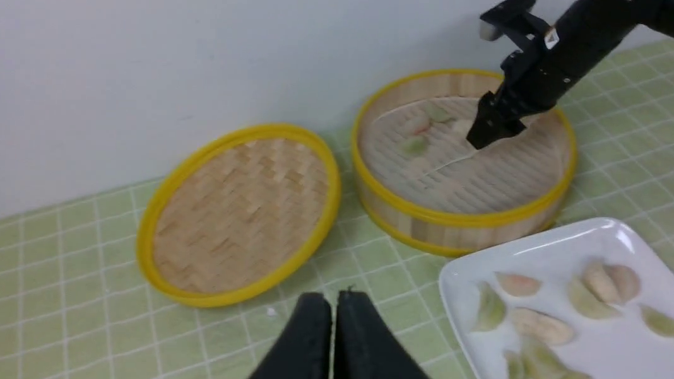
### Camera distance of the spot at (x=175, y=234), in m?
approx. 0.69 m

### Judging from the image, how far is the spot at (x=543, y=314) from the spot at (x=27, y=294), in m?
approx. 0.57 m

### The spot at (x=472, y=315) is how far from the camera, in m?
approx. 0.59 m

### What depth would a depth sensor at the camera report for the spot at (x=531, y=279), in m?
approx. 0.61 m

